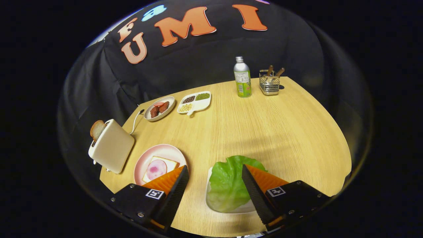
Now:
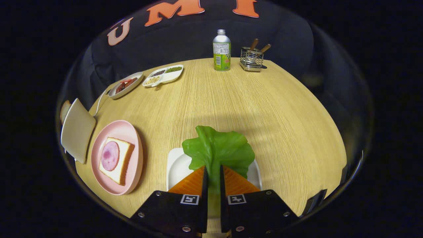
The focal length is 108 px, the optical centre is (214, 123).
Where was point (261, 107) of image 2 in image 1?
[276, 132]
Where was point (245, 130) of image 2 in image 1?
[263, 152]
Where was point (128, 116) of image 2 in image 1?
[170, 139]
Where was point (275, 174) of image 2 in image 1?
hidden
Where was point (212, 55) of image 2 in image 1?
[234, 79]
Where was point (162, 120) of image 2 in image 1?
[201, 145]
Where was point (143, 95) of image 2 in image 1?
[180, 121]
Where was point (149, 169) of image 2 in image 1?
[191, 180]
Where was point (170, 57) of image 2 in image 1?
[196, 80]
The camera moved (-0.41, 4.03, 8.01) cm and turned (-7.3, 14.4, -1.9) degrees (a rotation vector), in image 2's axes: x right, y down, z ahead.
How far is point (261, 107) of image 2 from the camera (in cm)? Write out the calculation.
Match in image 1: (276, 132)
Lens distortion: too large to triangulate
Estimated depth ≈ 23.6 cm
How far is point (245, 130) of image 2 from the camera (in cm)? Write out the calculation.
Match in image 1: (263, 152)
Lens distortion: too large to triangulate
Estimated depth ≈ 20.3 cm
